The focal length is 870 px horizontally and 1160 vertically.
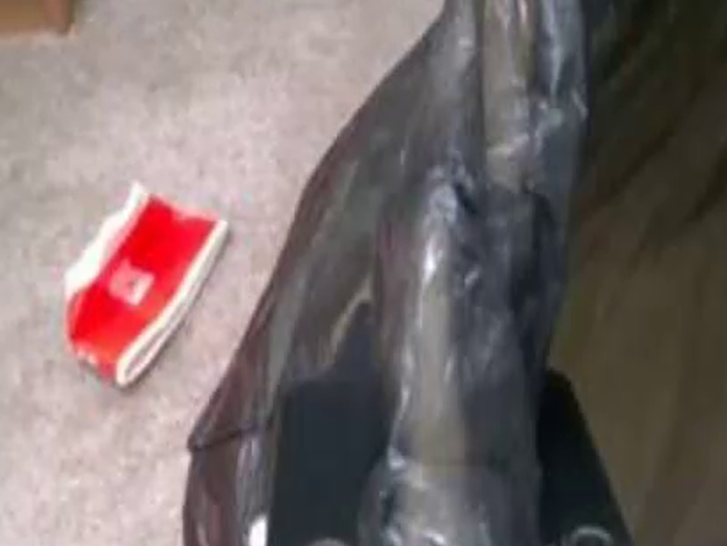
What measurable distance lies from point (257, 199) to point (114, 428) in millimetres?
223

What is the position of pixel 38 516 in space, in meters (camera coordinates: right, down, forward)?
(-0.233, 0.131, 0.610)

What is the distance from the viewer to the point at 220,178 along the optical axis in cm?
82.8

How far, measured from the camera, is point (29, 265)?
2.517 feet

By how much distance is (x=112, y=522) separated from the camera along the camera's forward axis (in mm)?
605

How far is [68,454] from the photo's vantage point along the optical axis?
0.642 meters

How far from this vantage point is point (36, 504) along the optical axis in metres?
0.616

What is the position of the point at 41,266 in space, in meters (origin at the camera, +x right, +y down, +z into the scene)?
(-0.286, -0.004, 0.764)

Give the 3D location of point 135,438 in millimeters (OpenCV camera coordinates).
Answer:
(-172, 94, 649)

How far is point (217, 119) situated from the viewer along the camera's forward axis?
88.9 cm

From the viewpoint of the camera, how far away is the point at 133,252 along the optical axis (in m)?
0.720

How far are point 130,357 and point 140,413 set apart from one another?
35 millimetres

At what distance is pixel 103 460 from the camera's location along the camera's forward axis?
63.7 centimetres

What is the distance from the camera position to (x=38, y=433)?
25.74 inches
